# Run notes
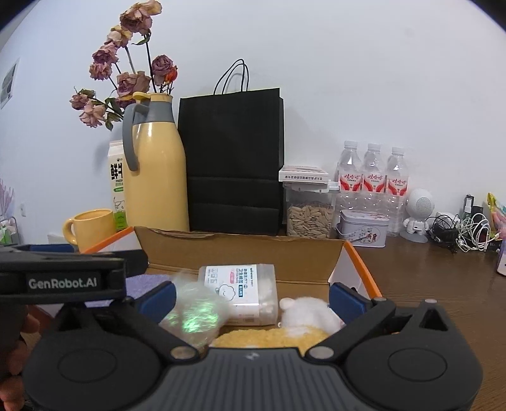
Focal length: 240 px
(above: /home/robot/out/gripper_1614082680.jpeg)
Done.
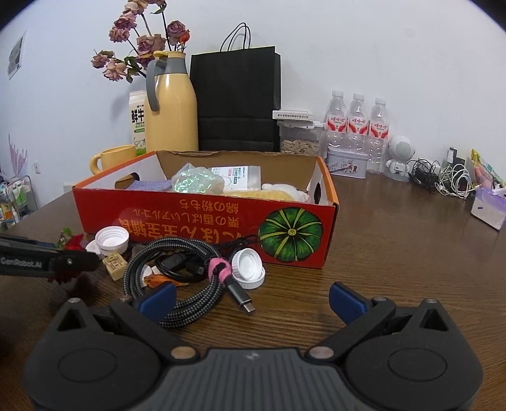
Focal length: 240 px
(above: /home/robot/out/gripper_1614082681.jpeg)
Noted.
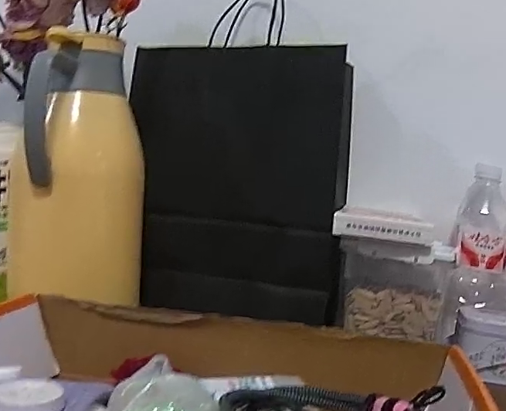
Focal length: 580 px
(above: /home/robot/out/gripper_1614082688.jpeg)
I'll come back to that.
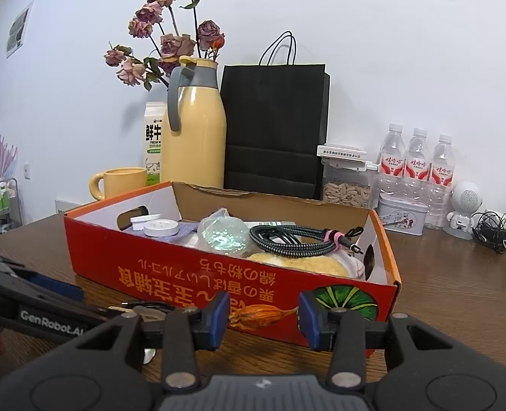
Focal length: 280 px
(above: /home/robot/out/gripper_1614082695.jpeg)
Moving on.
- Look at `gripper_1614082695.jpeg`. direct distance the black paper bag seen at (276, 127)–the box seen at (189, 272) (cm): 46
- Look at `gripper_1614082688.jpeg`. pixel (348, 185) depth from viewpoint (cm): 64
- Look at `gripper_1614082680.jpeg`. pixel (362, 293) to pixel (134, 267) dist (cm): 20
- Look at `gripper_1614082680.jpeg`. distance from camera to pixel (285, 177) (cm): 44
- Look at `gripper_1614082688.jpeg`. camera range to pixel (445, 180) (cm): 67
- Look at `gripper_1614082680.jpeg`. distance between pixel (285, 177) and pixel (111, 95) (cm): 70
